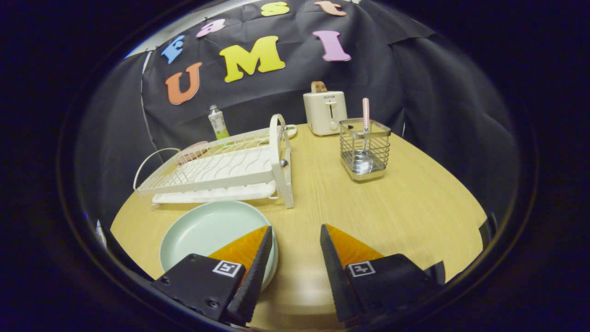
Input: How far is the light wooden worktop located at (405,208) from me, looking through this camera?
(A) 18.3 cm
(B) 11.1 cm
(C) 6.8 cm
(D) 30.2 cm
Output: A
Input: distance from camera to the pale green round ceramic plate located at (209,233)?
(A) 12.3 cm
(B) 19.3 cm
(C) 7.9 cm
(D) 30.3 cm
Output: B
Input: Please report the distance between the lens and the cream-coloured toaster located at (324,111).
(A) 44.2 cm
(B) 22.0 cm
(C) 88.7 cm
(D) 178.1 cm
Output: A
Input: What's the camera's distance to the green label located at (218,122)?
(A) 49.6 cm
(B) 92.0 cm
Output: A
